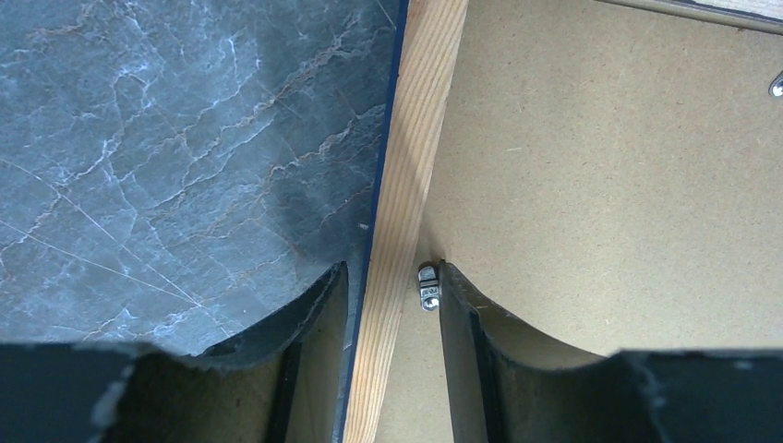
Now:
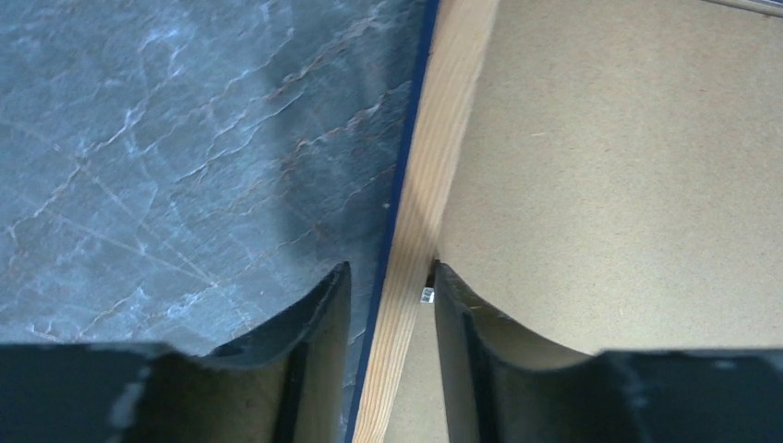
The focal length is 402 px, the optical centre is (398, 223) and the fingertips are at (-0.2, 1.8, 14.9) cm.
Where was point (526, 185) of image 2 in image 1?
[504, 198]
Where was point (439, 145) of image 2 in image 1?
[412, 163]
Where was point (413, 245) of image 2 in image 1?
[391, 260]
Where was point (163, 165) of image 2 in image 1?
[142, 192]
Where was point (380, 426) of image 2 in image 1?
[369, 435]
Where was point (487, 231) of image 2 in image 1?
[466, 244]
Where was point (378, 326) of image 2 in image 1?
[360, 339]
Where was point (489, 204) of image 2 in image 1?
[468, 218]
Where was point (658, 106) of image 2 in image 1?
[634, 119]
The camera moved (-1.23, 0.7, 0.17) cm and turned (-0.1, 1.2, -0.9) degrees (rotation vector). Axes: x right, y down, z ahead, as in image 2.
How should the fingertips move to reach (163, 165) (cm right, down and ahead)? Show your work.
Same point in image 1: (142, 192)
Lens distortion: small
With the camera's turn undone = (142, 192) rotated by (0.1, -1.2, 0.9) degrees = (131, 187)
Parallax in x = 131 - 163 = -32 px
Pixels from centre = 131 - 398 = -267 px
Depth = (focal length * move right - pixels from centre * move ahead) / parallax = (402 * (-1.23) - (-267) * 0.17) / (-32) = (-494.46 - (-45.39)) / (-32) = -449.07 / (-32) = 14.0 cm
Right of the camera = (x - centre x) * depth / focal length = (163 - 398) * 14.0 / 402 = -8.2 cm
Down from the camera = (y - centre y) * depth / focal length = (165 - 223) * 14.0 / 402 = -2.0 cm
From the fingertips = (right, down, depth) - fingertips = (-8.2, -2.0, 14.0) - (-0.2, 1.8, 14.9) = (-8.0, -3.8, -0.9) cm
Between the fingers? no
